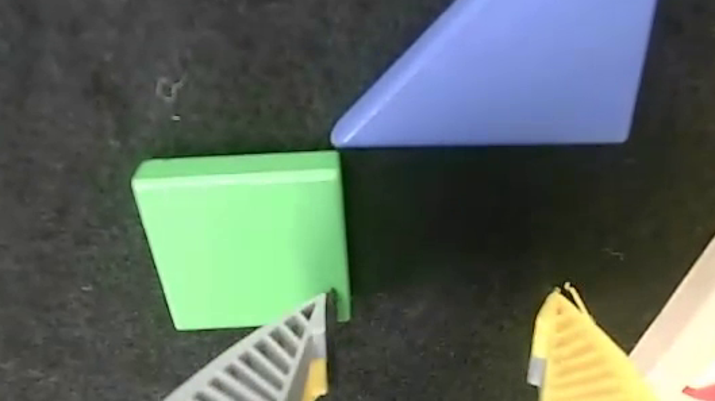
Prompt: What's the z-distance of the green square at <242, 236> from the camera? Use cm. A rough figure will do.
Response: 11cm.

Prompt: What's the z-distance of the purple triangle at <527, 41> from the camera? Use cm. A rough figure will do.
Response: 9cm.

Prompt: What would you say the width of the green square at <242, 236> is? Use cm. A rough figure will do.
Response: 4cm.

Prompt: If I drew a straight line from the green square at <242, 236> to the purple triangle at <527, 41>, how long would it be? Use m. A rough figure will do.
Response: 0.06m.

